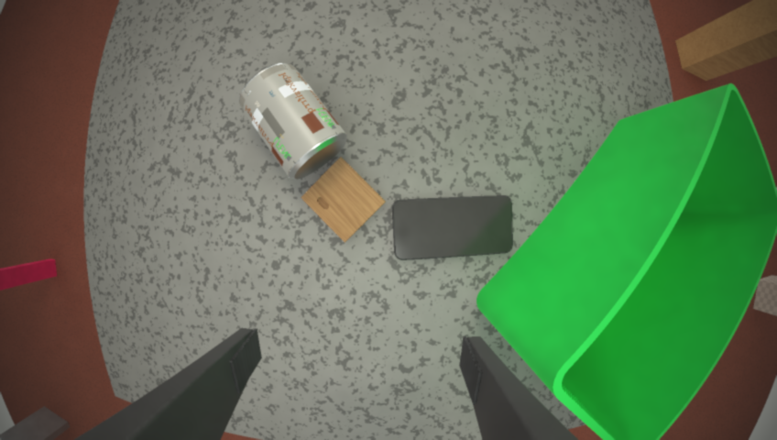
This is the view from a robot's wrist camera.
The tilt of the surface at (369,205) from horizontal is 0 deg.
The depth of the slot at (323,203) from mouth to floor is 0.004 m.
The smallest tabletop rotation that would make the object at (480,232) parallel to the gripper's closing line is 4 deg.
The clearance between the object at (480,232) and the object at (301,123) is 0.083 m.
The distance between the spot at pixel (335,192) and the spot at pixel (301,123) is 0.093 m.
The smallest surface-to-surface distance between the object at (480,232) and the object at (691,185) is 0.009 m.
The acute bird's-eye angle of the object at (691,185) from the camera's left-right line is 46 deg.
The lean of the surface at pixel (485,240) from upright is 90 deg.
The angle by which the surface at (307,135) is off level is 10 deg.
